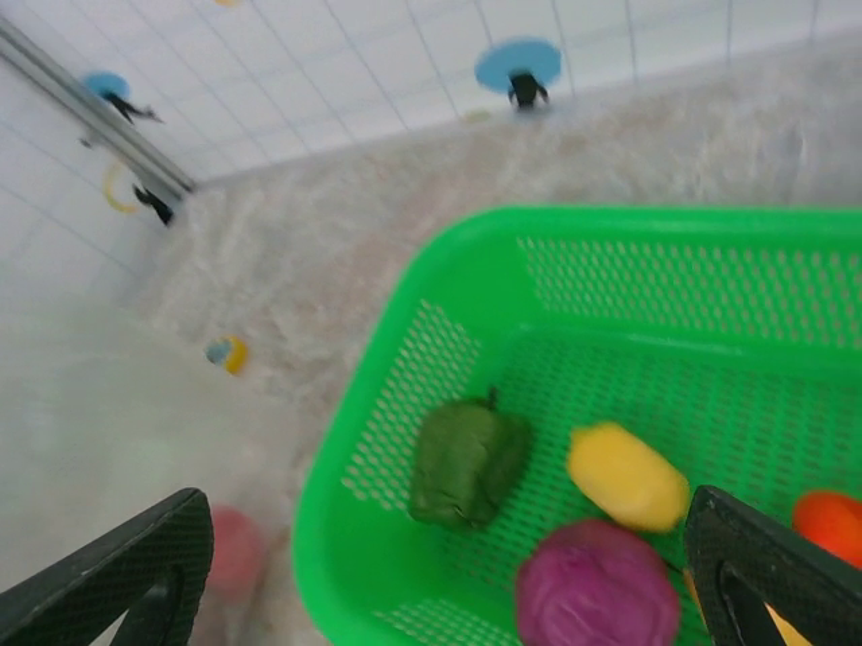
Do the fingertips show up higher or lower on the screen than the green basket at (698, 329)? lower
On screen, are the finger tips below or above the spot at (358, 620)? above
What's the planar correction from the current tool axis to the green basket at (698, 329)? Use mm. 158 millimeters right, 73 millimeters down
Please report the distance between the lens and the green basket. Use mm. about 326 millimeters
